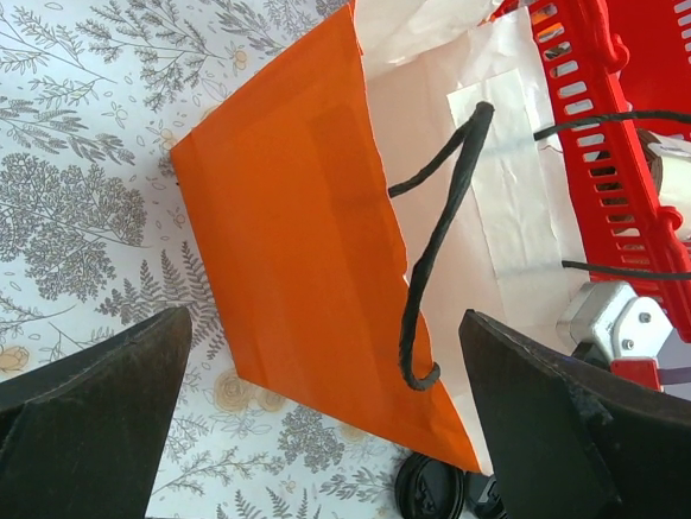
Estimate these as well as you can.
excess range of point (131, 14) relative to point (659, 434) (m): 0.312
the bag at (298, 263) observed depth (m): 0.279
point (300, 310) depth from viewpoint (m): 0.293
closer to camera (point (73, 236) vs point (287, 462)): point (73, 236)
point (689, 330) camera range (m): 0.434
